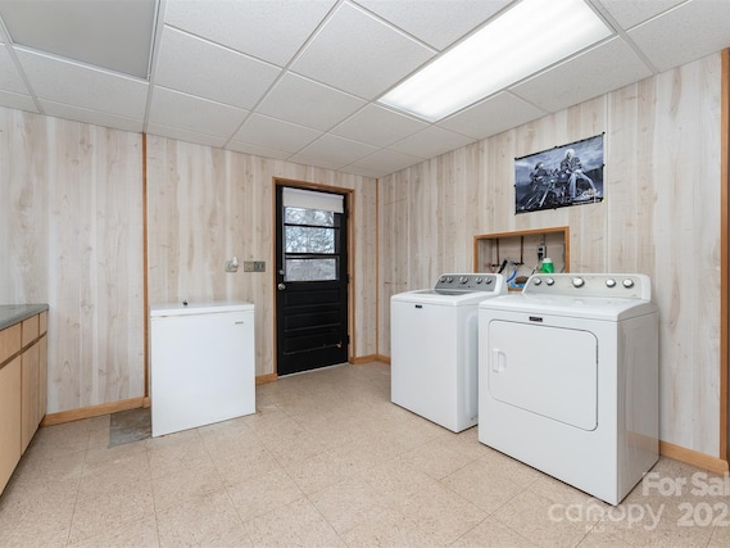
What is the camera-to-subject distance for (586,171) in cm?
244

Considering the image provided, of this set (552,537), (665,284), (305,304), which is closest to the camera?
(552,537)

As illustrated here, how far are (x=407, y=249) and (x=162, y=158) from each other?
263cm

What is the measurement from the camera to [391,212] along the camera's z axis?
425 centimetres

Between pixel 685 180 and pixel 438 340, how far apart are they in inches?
70.2

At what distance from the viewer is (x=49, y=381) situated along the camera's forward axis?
8.48ft

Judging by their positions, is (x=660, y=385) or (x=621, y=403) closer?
(x=621, y=403)

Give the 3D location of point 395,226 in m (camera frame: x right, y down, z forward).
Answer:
(0.38, -0.59, 4.20)

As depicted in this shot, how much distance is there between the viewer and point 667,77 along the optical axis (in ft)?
6.81

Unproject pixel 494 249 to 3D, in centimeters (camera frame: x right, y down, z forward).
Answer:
(125, -24, 327)

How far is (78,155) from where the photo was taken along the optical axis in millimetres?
2708

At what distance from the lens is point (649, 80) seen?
2146 mm

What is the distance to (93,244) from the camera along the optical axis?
2.76 m

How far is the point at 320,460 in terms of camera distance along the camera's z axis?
208 cm

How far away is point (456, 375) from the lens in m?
2.38

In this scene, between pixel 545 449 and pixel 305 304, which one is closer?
pixel 545 449

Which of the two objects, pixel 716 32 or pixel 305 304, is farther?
pixel 305 304

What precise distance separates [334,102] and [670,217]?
7.55ft

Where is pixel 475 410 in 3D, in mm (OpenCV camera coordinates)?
(822, 1012, 2531)

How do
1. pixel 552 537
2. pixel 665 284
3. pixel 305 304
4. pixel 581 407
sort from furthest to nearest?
pixel 305 304, pixel 665 284, pixel 581 407, pixel 552 537

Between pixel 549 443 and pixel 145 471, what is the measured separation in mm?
2310

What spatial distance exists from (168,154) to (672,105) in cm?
379

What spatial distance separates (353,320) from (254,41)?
309cm
